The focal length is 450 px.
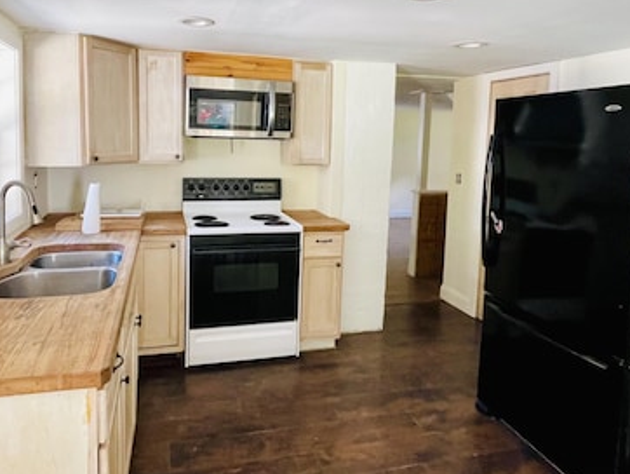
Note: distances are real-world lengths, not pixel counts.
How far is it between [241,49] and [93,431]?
2.43 m

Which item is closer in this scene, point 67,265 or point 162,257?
point 67,265

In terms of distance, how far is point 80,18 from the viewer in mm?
2107

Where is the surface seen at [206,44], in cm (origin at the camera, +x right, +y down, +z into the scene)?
(-71, -124, 272)

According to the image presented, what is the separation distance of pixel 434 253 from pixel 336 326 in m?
2.34

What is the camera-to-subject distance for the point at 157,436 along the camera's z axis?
241 cm

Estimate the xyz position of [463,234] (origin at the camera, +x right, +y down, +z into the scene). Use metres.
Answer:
(1.30, -0.06, 4.22)

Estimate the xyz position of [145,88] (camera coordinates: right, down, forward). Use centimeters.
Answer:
(-119, -104, 296)

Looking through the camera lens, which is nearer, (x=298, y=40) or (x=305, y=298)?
(x=298, y=40)

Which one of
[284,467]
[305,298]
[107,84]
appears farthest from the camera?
[305,298]

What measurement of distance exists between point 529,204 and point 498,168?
11.2 inches

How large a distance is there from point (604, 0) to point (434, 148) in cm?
558

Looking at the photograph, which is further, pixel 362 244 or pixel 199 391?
pixel 362 244

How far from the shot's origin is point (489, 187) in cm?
259

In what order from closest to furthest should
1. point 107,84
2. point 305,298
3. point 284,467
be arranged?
point 284,467, point 107,84, point 305,298

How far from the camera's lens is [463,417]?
2807 mm

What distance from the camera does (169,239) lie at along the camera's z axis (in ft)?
9.53

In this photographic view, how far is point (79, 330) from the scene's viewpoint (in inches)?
57.2

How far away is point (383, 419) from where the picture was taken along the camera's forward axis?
8.94 ft

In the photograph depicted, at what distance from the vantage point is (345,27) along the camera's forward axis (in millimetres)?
2271

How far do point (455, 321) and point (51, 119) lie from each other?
11.5 feet

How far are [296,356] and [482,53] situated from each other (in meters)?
2.42

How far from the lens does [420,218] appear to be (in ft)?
17.2
